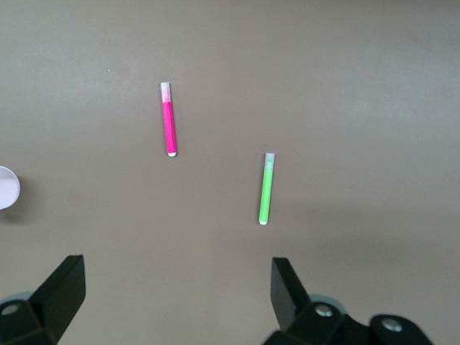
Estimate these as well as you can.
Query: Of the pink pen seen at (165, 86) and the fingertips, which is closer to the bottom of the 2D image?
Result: The fingertips are nearer the bottom of the 2D image than the pink pen seen at (165, 86).
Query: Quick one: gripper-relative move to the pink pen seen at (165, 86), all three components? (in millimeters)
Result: 52 millimeters to the left, 125 millimeters up and 419 millimeters forward to get there.
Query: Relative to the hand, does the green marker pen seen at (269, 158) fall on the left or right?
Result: Right, that's it.
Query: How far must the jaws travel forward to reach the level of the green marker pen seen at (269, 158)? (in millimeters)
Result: Close to 412 millimeters.
